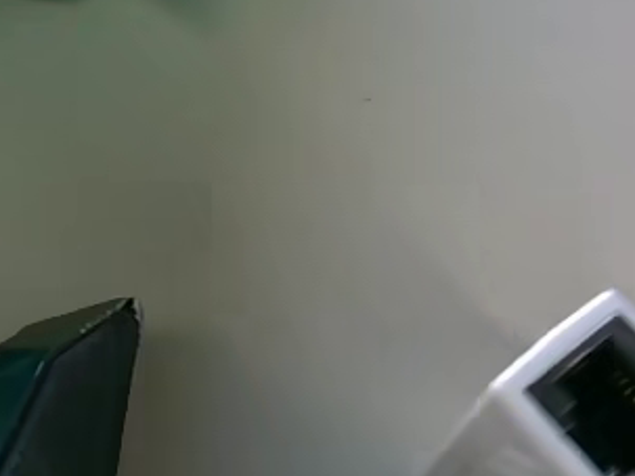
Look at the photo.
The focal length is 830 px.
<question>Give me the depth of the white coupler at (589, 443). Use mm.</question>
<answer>Maybe 81 mm.</answer>
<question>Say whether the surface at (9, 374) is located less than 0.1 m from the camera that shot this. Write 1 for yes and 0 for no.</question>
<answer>1</answer>
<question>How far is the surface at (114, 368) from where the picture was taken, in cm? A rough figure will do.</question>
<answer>Approximately 9 cm.</answer>
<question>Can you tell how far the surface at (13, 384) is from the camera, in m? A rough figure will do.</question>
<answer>The camera is 0.07 m from the surface at (13, 384).</answer>
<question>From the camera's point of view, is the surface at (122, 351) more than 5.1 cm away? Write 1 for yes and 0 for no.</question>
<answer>1</answer>
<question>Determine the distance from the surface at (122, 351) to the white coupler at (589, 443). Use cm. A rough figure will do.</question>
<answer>approx 5 cm</answer>
